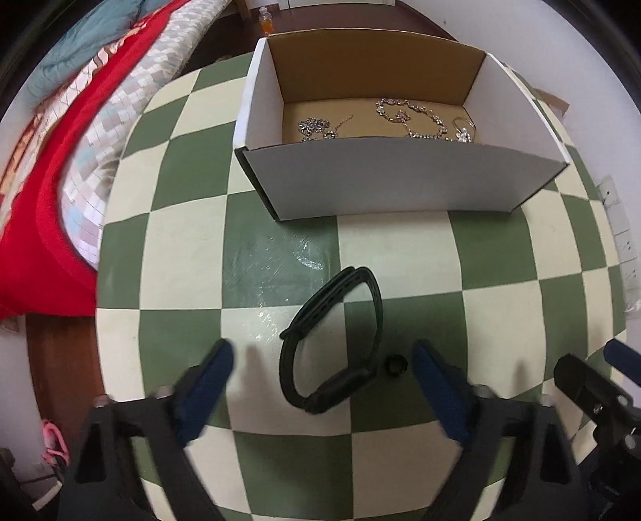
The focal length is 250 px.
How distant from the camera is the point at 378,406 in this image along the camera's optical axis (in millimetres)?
123

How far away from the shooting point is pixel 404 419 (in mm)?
120

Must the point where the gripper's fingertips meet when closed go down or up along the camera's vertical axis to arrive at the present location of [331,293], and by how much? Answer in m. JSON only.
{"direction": "up", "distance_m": 0.024}

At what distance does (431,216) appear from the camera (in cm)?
14.4

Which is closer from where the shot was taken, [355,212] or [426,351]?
[426,351]

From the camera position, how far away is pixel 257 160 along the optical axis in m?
0.089

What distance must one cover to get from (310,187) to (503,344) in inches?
6.02

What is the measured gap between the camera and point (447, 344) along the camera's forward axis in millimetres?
128

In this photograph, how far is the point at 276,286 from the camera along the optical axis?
0.465 feet

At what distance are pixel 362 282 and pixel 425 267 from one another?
0.132 feet

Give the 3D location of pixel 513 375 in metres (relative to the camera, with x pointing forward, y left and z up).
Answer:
(0.118, -0.130, -0.071)

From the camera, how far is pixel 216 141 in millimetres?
170

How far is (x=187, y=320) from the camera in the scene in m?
0.140

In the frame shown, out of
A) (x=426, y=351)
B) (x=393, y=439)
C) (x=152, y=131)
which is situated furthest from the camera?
(x=152, y=131)

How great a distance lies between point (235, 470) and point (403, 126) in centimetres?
27.7

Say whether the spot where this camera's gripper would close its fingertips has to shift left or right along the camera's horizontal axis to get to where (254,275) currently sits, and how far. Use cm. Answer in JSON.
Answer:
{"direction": "left", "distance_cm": 4.0}

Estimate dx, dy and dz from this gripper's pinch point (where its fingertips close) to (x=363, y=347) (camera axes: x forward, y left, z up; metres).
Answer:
(0.001, -0.023, -0.007)

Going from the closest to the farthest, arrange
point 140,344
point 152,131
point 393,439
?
1. point 393,439
2. point 140,344
3. point 152,131

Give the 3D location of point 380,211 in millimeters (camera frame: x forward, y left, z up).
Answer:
(145, -36, 37)

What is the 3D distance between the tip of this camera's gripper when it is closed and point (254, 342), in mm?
40

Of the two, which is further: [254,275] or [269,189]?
[254,275]

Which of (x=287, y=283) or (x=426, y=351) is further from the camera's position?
(x=287, y=283)

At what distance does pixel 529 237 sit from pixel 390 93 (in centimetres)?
16.3

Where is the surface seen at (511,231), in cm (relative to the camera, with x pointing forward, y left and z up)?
(13.9, -13.8, 3.0)

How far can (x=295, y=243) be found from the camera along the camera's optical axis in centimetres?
14.6

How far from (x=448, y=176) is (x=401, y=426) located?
0.463ft

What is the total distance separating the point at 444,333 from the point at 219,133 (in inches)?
8.86
